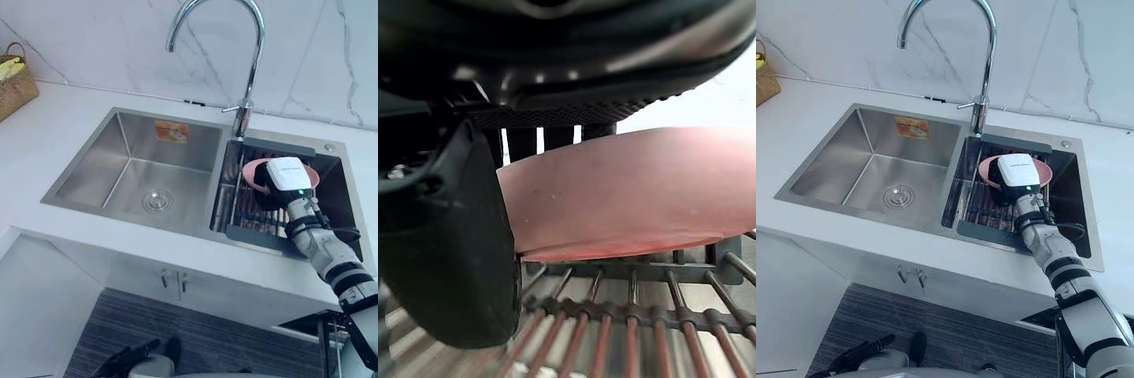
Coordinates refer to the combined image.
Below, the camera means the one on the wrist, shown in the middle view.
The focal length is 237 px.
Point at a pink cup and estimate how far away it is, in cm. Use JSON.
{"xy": [639, 189], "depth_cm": 9.1}
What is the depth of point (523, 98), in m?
0.06
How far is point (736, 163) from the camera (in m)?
0.09
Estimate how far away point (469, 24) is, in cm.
4.3
